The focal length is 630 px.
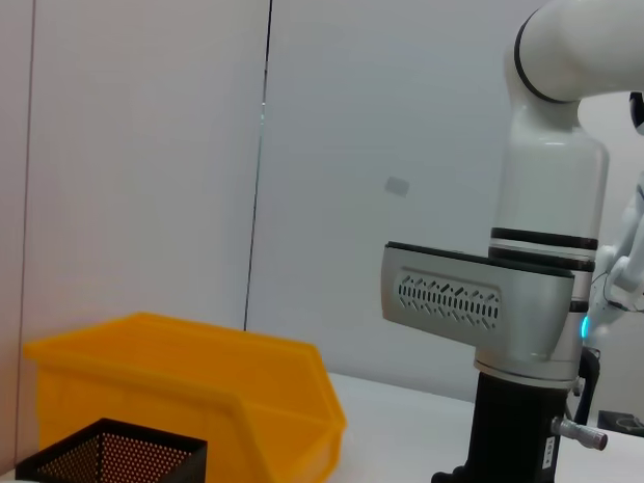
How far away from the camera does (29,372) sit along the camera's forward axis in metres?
0.542

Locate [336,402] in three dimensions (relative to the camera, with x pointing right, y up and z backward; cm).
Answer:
(1.2, -13.6, -53.3)

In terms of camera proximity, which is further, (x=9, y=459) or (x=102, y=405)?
(x=9, y=459)

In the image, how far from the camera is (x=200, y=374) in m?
0.565

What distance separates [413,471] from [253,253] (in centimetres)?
40.7

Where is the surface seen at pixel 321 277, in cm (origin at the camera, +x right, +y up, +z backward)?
(-0.1, -5.0, -86.8)

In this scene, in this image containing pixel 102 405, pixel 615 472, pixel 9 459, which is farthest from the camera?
pixel 615 472

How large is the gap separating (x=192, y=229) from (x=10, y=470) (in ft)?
1.039

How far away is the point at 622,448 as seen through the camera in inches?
27.15

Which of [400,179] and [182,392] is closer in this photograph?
[182,392]

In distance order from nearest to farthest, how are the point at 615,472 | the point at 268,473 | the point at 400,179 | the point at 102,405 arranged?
the point at 268,473 → the point at 102,405 → the point at 615,472 → the point at 400,179

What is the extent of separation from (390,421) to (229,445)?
322mm

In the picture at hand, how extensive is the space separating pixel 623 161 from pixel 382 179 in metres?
1.889

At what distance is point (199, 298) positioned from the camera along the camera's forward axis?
2.571ft

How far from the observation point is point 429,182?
0.818m

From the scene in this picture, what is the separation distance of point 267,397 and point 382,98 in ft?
1.470

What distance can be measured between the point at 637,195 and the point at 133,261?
1.771m

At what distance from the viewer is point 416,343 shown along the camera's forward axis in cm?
83.4

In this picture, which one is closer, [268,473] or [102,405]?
[268,473]

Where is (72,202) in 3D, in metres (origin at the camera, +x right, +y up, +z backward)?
(-0.220, 0.035, -0.559)

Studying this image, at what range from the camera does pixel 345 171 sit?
0.850m

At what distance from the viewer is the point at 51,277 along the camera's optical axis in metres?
0.547

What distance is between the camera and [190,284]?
75.8 centimetres
